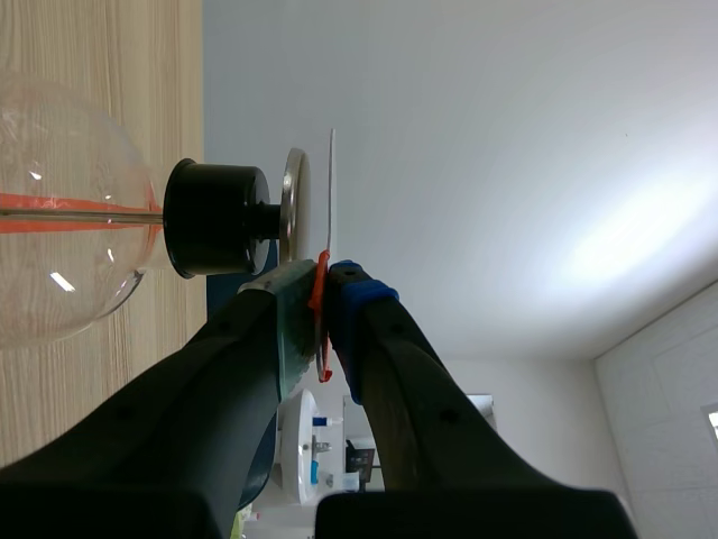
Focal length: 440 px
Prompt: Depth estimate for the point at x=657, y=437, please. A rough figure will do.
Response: Around 225 centimeters

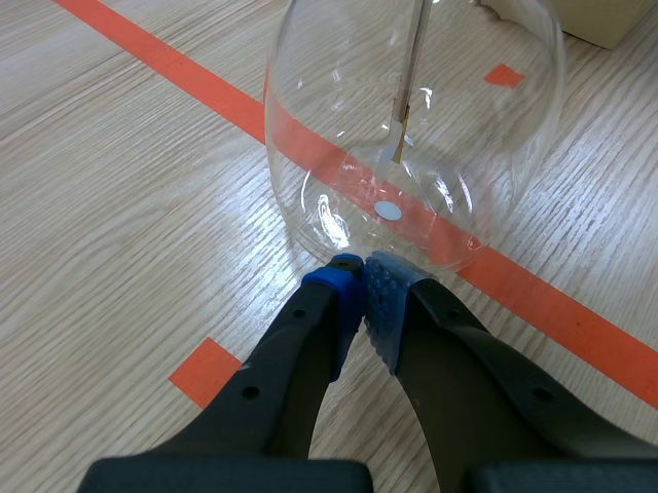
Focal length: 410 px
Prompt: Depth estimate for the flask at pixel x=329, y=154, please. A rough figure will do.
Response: Around 19 centimeters

